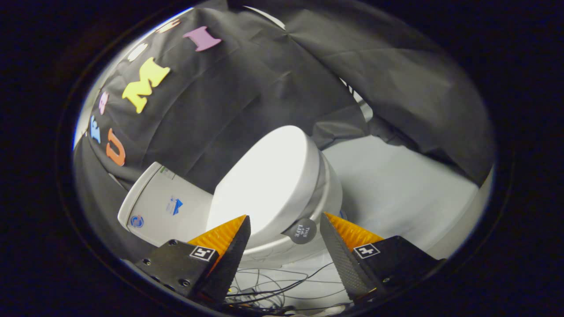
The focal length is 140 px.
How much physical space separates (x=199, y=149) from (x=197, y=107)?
1.106ft

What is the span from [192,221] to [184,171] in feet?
2.363

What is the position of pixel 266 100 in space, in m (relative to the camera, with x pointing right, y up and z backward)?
(-0.126, 0.441, -0.825)

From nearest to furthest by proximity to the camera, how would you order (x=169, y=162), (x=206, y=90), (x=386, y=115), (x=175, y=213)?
(x=175, y=213)
(x=386, y=115)
(x=206, y=90)
(x=169, y=162)

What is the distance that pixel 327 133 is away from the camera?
0.975 m

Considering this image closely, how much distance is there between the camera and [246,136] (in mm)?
942

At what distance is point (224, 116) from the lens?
808mm

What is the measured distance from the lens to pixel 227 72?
636 millimetres

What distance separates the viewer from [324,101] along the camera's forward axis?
0.818 metres

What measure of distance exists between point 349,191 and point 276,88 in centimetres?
79.8

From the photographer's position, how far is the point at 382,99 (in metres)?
0.415

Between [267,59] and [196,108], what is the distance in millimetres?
549

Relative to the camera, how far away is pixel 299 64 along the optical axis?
628 millimetres

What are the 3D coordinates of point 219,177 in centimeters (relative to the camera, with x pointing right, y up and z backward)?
(-53.6, -15.5, -105.1)

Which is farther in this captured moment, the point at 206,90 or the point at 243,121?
the point at 243,121

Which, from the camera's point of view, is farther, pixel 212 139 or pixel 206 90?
pixel 212 139

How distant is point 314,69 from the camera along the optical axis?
0.639 m
